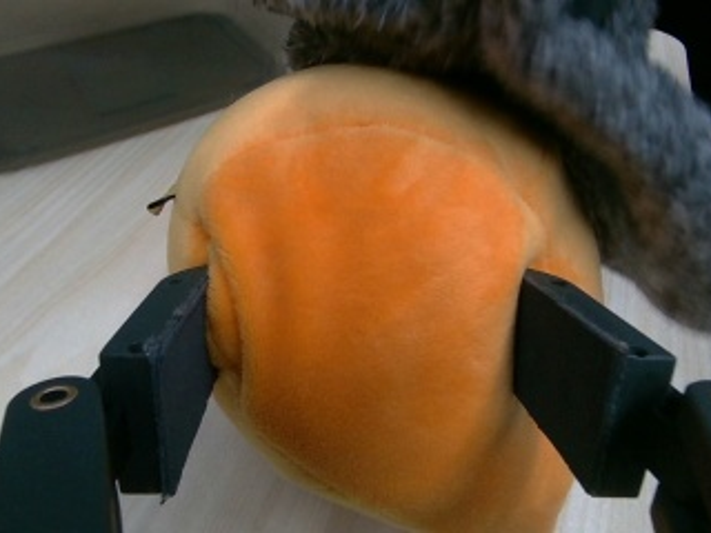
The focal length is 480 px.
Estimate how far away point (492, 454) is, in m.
0.09
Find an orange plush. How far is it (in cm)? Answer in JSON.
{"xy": [374, 205], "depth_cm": 8.0}
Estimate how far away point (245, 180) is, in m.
0.08
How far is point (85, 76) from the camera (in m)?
0.23
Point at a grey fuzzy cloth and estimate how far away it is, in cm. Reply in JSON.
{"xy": [683, 196], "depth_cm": 9.3}
